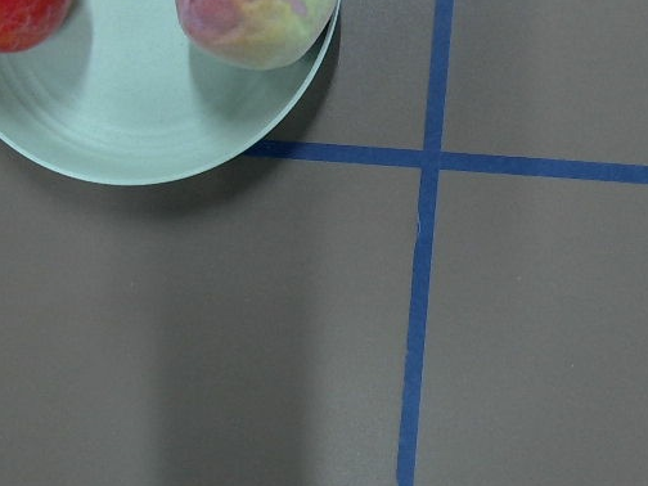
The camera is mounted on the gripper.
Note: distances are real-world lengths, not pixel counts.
**Question:** How far is pixel <274, 12> to pixel <367, 337>?
**Answer:** Roughly 0.184 meters

**Question:** Taking depth into account, what's the distance between pixel <340, 58> and pixel <422, 271>?
**Answer:** Roughly 0.132 meters

**Question:** Please determine how far apart pixel <257, 43> and pixel <36, 280> are.
**Answer:** Roughly 0.199 meters

